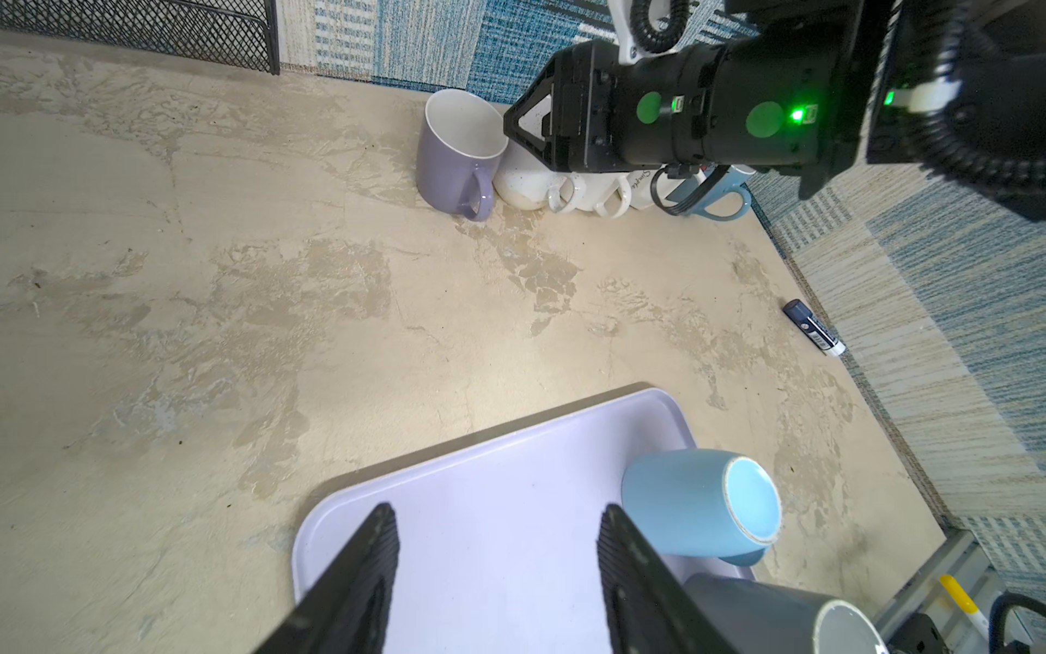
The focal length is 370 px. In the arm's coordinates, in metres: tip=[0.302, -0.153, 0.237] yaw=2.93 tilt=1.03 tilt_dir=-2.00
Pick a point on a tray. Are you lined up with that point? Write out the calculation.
Tray: at (499, 507)
Going straight down, the gripper lands at: (398, 539)
Error right in the image ≈ 0.080 m
Error up in the image ≈ 0.021 m
Image right, in the arm's axes = (cos(yaw), sin(yaw)) = (cos(2.93), sin(2.93)) = (-0.978, 0.210)
Image up, in the arm's axes = (-sin(yaw), cos(yaw)) = (-0.210, -0.978)
Move = error right × image right + error up × image up = 0.080 × (-0.978, 0.210) + 0.021 × (-0.210, -0.978) = (-0.083, -0.004) m
New position = tip + move = (0.302, -0.153) + (-0.083, -0.004) = (0.219, -0.157) m
Length of the move = √((-0.083)² + (-0.004)²) = 0.083 m
Lined up (within 0.02 m)? 0.083 ≥ 0.02, so no
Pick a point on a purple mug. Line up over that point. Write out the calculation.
Purple mug: at (463, 134)
Going straight down, the gripper lands at: (398, 539)
Error right in the image ≈ 0.016 m
Error up in the image ≈ 0.369 m
Image right, in the arm's axes = (cos(yaw), sin(yaw)) = (cos(2.93), sin(2.93)) = (-0.978, 0.210)
Image up, in the arm's axes = (-sin(yaw), cos(yaw)) = (-0.210, -0.978)
Move = error right × image right + error up × image up = 0.016 × (-0.978, 0.210) + 0.369 × (-0.210, -0.978) = (-0.093, -0.358) m
New position = tip + move = (0.302, -0.153) + (-0.093, -0.358) = (0.209, -0.511) m
Length of the move = √((-0.093)² + (-0.358)²) = 0.370 m
Lined up before the move (within 0.02 m)? 0.370 ≥ 0.02, so no
